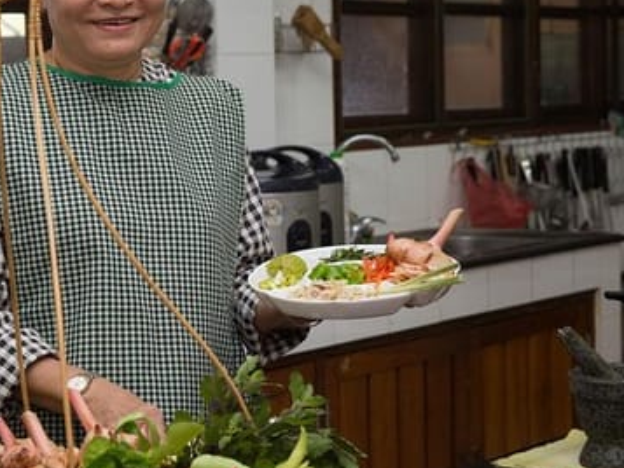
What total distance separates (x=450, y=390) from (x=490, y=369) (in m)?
0.20

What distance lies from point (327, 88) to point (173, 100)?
98.7 inches

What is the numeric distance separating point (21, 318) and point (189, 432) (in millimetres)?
633

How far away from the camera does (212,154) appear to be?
2.12m

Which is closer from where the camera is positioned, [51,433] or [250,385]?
[250,385]

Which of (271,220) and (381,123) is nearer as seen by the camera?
(271,220)

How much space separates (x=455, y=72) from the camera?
532cm

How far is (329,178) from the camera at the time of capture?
403cm

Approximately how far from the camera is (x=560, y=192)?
17.6 ft

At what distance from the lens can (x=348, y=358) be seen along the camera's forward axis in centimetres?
388

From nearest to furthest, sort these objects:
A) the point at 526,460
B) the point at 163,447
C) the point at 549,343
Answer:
the point at 163,447, the point at 526,460, the point at 549,343

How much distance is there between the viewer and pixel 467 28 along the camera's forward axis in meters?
5.36

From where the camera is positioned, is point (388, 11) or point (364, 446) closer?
point (364, 446)

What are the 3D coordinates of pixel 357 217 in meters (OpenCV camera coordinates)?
(0.15, -0.05, 4.66)

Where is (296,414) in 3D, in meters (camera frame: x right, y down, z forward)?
(-0.02, 0.19, 1.50)

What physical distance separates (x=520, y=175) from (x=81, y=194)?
3544 mm

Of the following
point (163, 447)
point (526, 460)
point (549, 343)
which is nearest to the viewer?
point (163, 447)

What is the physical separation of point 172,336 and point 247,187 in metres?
0.32

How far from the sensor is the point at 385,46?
5.04m

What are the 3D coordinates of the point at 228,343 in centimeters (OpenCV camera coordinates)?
(-12, 16, 213)

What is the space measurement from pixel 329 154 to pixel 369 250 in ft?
7.16

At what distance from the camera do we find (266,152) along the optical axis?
395 cm

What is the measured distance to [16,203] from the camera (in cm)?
191
